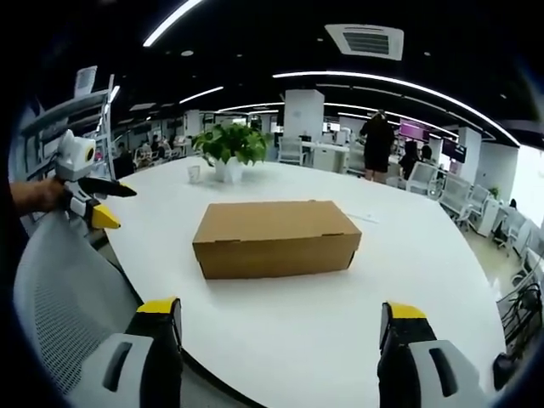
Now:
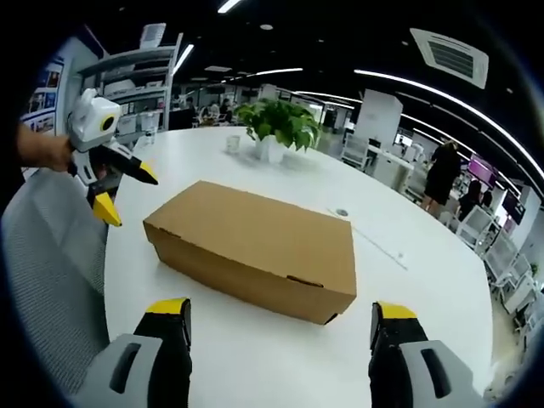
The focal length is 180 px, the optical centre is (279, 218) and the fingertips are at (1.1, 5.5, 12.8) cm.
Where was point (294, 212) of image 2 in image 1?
[289, 205]
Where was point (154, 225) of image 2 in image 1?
[207, 241]
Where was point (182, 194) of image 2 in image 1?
[206, 216]
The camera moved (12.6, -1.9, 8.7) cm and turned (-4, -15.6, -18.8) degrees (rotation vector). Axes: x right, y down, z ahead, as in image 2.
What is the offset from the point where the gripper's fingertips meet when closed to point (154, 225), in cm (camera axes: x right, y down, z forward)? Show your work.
Same point in image 1: (207, 241)
Lens distortion: too large to triangulate
Depth ≈ 20.1 cm
Right of the camera ≈ -17.1 cm
Down from the camera ≈ 1.0 cm
Offset = (right, down, depth) − fingertips = (-17.1, 1.0, 20.1) − (1.1, 5.5, 12.8) = (-18.2, -4.5, 7.3) cm
Between the fingers? no
